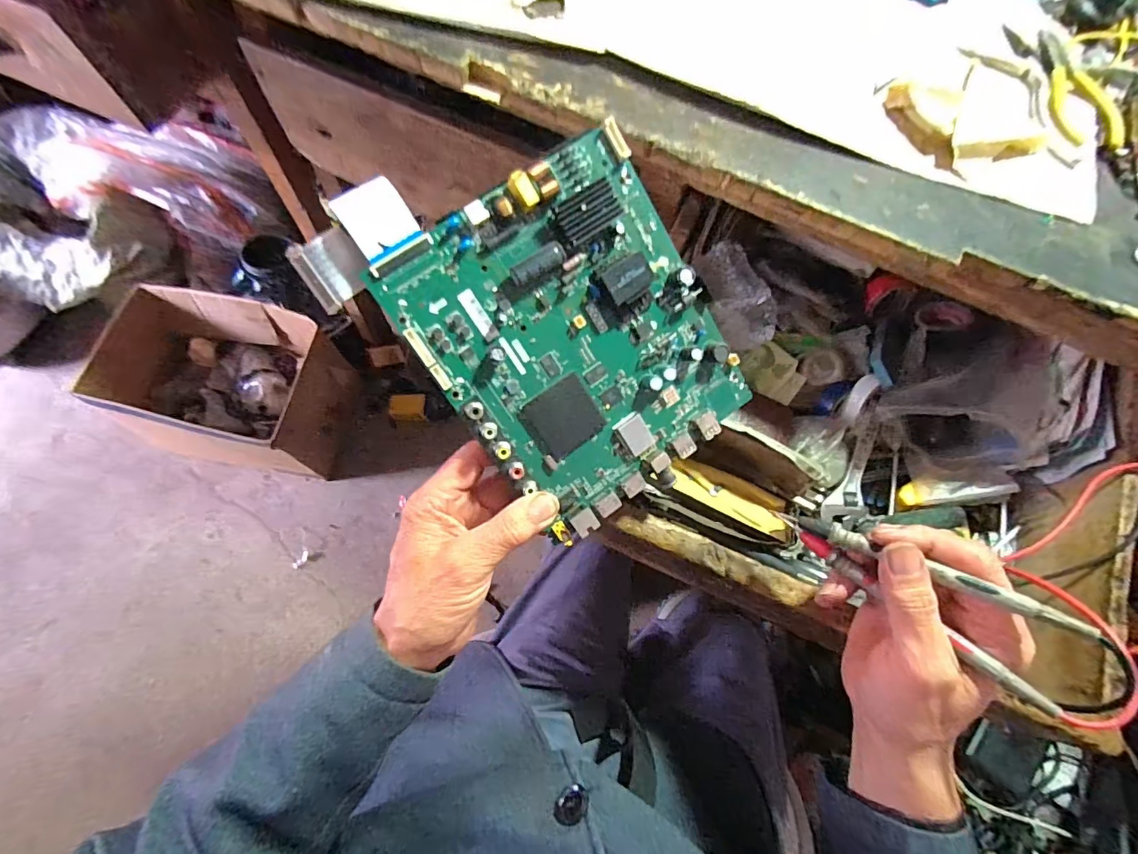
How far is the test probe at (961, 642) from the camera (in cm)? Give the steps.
Edges: (788, 515), (1063, 710)
Actual span ≈ 18.5 cm
Apparent span = √((1063 − 788)² + (710 − 515)²) = 337 px
Focal length ≈ 490 px
Depth = focal length × actual span / apparent span = 490 × 18.5 / 337 = 26.9 cm
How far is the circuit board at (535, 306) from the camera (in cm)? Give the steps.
Edges: (483, 193), (659, 476)
Actual span ≈ 20.1 cm
Apparent span = √((659 − 483)² + (476 − 193)²) = 333 px
Depth = focal length × actual span / apparent span = 490 × 20.1 / 333 = 29.6 cm
